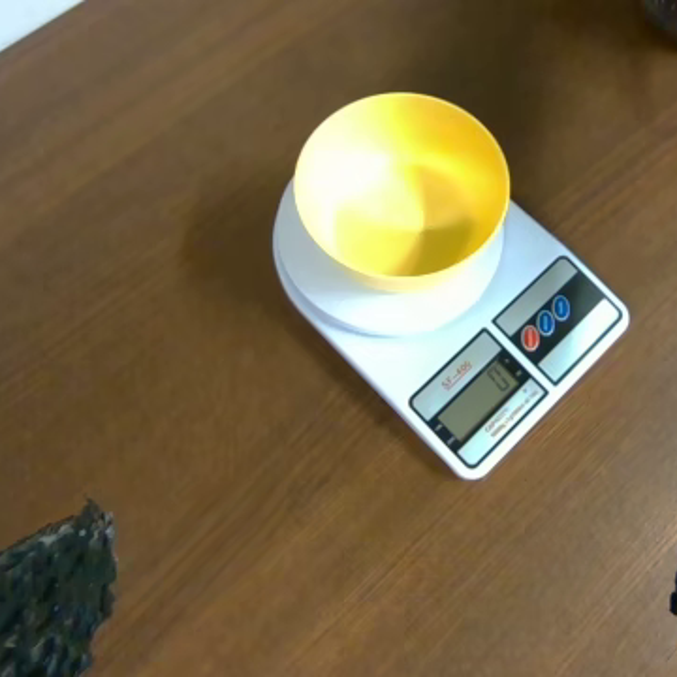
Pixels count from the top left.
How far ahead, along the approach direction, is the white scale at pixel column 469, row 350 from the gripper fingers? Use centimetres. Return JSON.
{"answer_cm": 26}
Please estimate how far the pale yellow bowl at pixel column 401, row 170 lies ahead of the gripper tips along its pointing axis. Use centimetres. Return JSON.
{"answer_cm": 33}
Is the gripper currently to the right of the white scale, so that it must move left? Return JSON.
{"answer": false}
